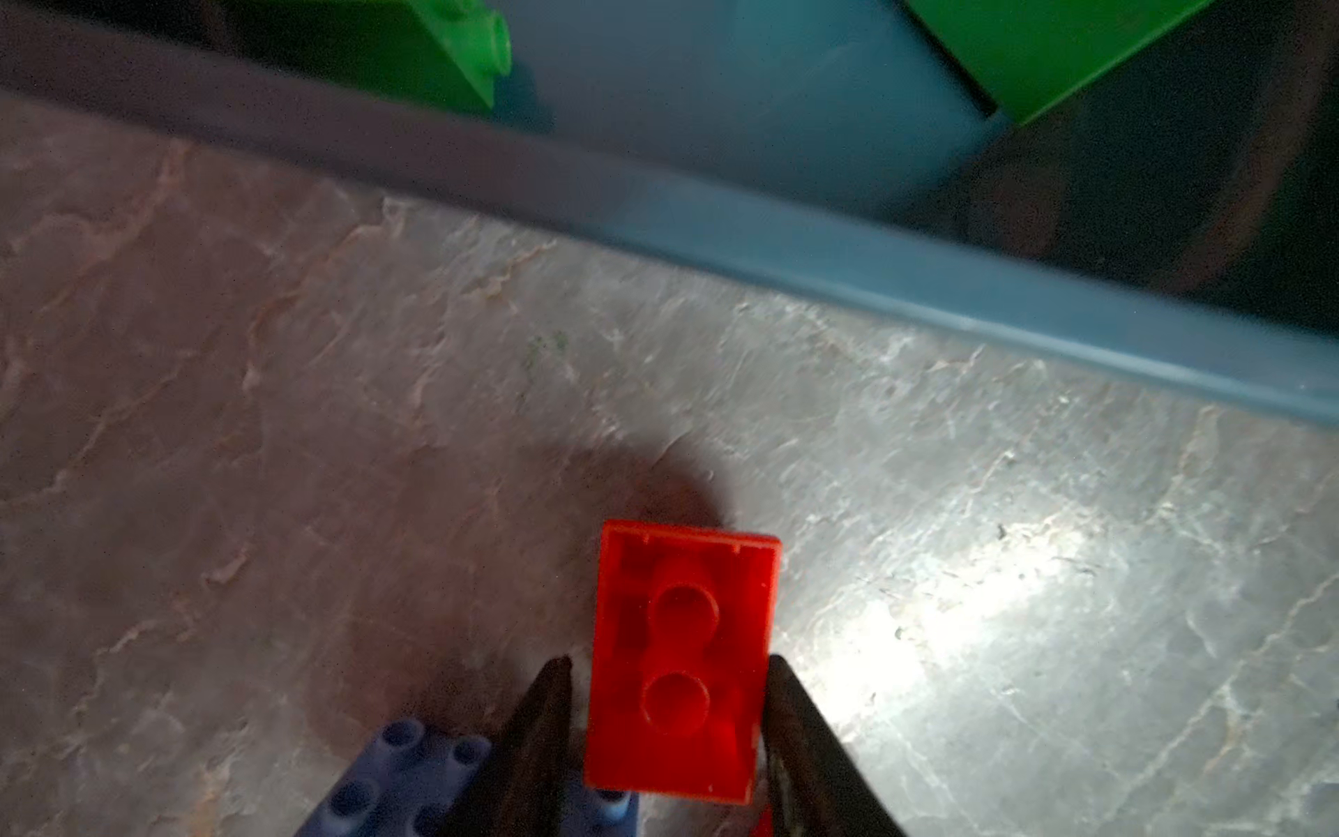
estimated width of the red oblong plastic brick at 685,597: 3.2 cm.
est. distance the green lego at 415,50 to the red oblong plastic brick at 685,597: 9.8 cm.
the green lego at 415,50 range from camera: 7.7 cm.
